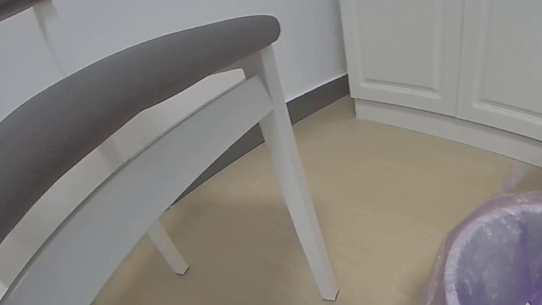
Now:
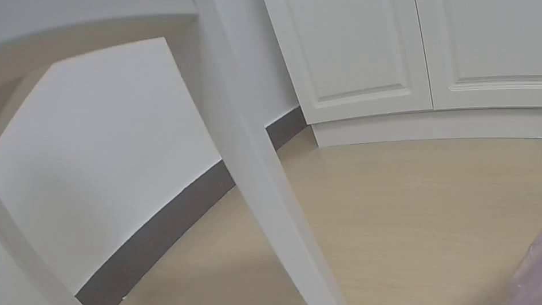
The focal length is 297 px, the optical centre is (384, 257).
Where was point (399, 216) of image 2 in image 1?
[393, 201]
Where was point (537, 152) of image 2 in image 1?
[527, 179]
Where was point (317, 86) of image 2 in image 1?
[365, 69]
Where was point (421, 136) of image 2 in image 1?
[441, 135]
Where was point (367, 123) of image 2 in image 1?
[399, 111]
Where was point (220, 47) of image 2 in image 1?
[282, 123]
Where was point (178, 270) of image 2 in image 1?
[219, 196]
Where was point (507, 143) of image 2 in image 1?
[508, 163]
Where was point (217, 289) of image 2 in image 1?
[247, 219]
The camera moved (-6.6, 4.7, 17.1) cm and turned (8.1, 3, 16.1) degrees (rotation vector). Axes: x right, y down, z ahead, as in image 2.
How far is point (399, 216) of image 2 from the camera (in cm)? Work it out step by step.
In image 1: (393, 201)
Lens distortion: small
Without the rotation = (393, 201) rotated by (-8.1, -3, -16.1) degrees = (368, 245)
Parallax in x = 368 - 399 = -31 px
Pixels from centre = 368 - 384 = -16 px
Depth = (focal length * move right - pixels from centre * move ahead) / parallax = (297 * (-6.6) - (-16) * 17.1) / (-31) = (-1960.2 - (-273.6)) / (-31) = -1686.6 / (-31) = 54.4 cm
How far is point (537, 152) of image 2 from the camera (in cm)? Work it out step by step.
In image 1: (527, 179)
Lens distortion: too large to triangulate
Depth ≈ 62.5 cm
